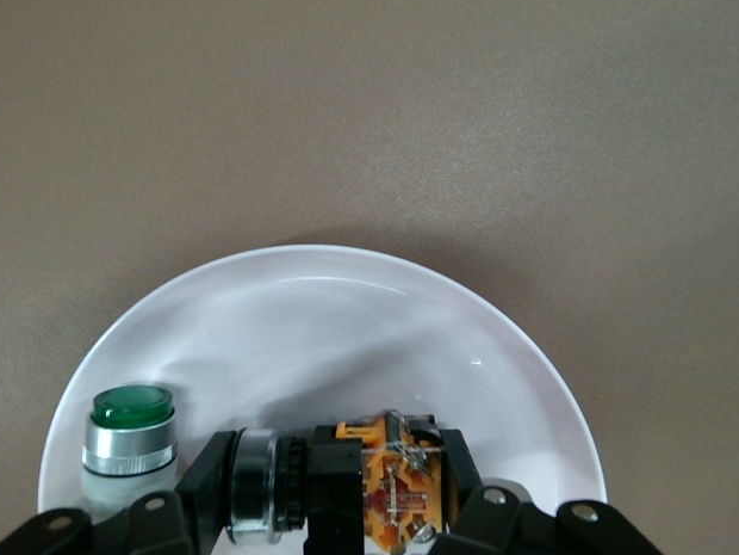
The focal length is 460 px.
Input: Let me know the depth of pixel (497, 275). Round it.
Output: I'd estimate 16 centimeters.
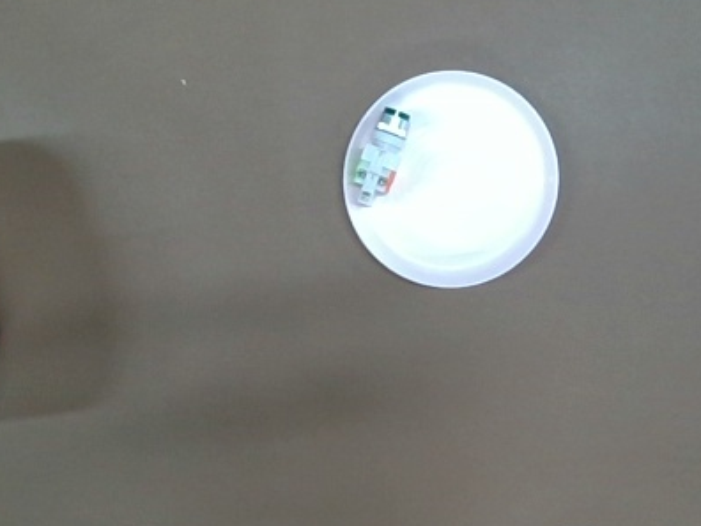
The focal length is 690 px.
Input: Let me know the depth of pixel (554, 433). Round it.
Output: I'd estimate 62 centimeters.
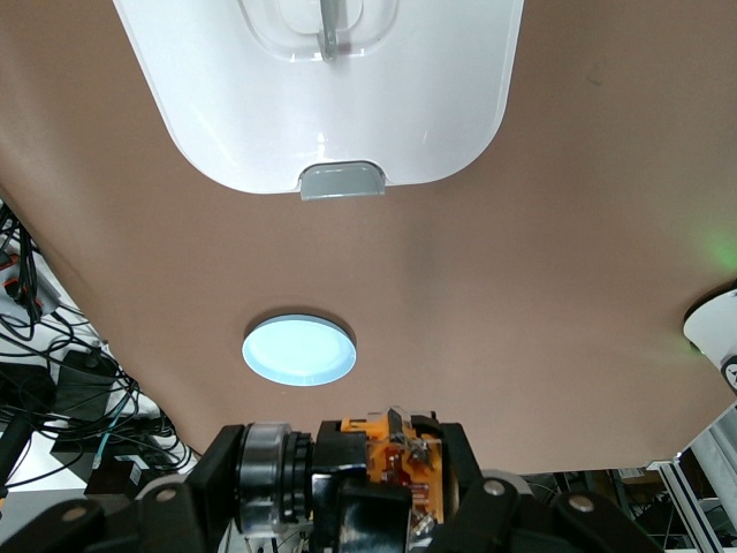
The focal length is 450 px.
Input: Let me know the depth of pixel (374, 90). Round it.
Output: I'd estimate 29 centimeters.
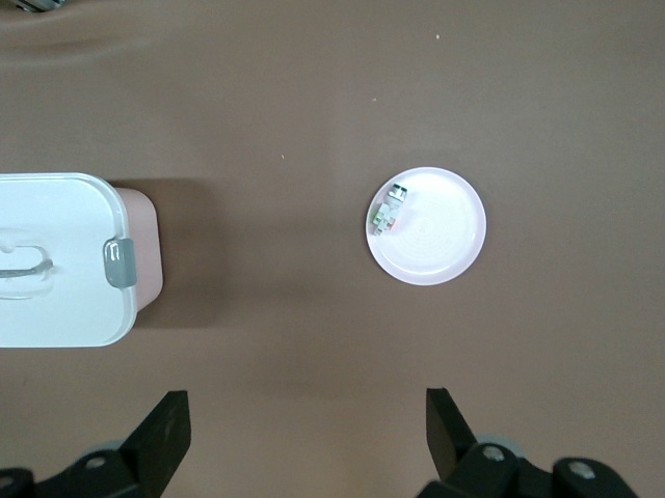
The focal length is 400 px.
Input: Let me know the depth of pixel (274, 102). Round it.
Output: I'd estimate 63 centimeters.
